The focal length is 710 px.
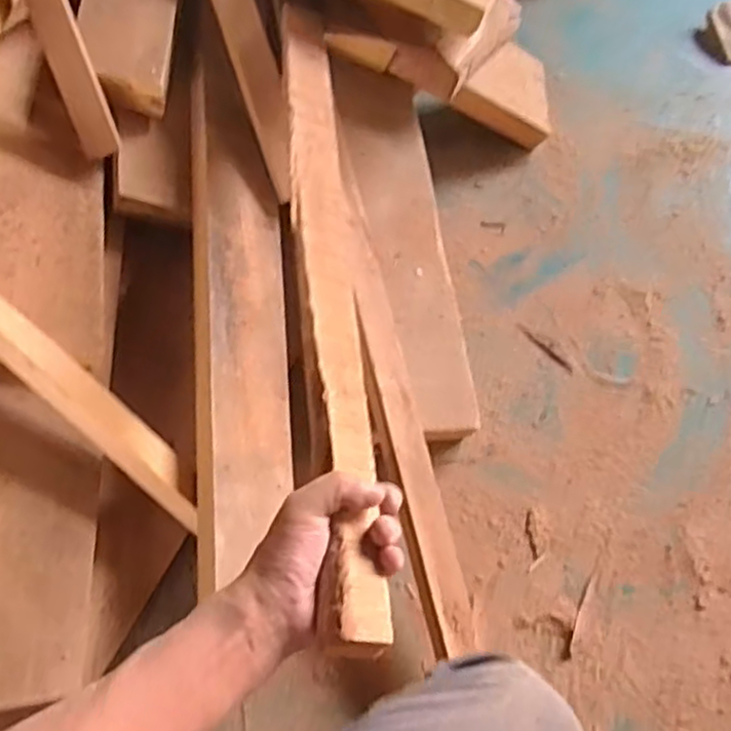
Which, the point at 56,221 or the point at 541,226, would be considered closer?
the point at 56,221

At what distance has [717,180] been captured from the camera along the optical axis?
3.803 ft

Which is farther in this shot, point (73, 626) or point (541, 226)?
point (541, 226)

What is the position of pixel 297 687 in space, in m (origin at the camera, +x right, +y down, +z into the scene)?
(-0.075, 0.351, 0.771)

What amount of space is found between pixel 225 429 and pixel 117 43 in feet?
1.590

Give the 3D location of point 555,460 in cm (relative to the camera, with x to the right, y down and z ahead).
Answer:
(24.0, 12.0, 90.9)

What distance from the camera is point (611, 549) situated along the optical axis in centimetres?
85.7

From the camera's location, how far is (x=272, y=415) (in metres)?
0.818

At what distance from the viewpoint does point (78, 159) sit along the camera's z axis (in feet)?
2.770

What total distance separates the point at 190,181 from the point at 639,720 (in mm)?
808

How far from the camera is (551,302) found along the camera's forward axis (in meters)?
1.022

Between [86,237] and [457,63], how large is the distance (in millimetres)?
542

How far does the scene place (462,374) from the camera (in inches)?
35.13

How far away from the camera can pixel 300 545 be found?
0.451m

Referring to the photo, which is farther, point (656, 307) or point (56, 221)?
point (656, 307)

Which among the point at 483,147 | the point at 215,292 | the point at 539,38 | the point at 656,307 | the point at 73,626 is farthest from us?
the point at 539,38

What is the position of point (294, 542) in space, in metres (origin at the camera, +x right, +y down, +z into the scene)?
(-0.046, 0.113, 0.451)

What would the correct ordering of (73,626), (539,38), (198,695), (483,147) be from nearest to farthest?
(198,695), (73,626), (483,147), (539,38)

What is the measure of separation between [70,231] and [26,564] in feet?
1.229

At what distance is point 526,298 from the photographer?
1.025m

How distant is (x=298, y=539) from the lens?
1.482 ft

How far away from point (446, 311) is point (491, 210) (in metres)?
0.262

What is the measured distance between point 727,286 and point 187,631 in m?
0.930
